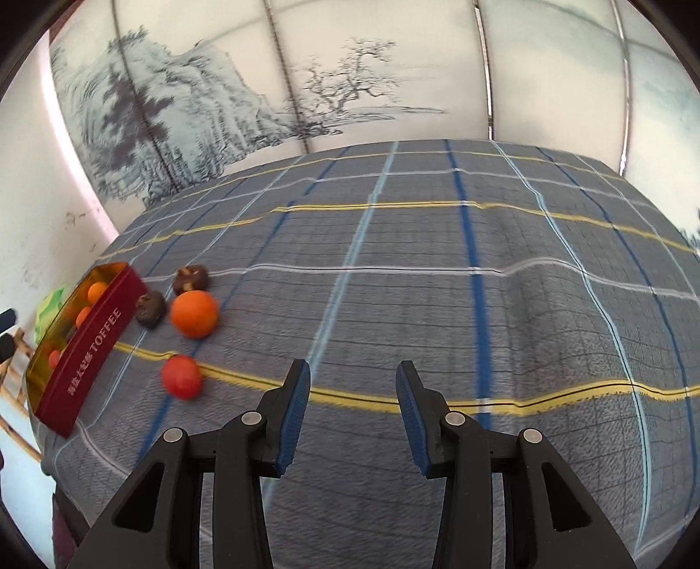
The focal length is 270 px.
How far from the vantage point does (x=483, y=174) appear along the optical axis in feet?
1.053

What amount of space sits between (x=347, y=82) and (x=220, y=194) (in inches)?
16.16

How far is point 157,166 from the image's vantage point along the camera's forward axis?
2.209 ft

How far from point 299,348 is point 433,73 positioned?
0.666m

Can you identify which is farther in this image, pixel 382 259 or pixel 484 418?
pixel 382 259

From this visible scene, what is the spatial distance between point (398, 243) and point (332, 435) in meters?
0.171

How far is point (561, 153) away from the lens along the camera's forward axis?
382 millimetres

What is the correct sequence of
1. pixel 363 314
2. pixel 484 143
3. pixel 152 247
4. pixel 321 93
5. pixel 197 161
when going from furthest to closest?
pixel 197 161
pixel 321 93
pixel 484 143
pixel 152 247
pixel 363 314

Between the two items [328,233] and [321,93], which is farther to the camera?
[321,93]

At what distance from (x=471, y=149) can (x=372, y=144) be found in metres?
0.210

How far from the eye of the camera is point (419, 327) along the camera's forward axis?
17.1cm

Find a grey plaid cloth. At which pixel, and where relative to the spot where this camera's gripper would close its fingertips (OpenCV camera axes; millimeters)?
(394,285), offset (32, -45, 73)

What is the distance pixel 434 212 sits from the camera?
0.265 m

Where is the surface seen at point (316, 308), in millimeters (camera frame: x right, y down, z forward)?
(-26, 9, 201)

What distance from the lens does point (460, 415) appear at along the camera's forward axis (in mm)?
78

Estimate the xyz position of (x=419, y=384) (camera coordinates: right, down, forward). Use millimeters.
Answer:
(27, 34, 100)

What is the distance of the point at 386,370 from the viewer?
0.508 feet

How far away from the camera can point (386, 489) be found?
10.6 centimetres
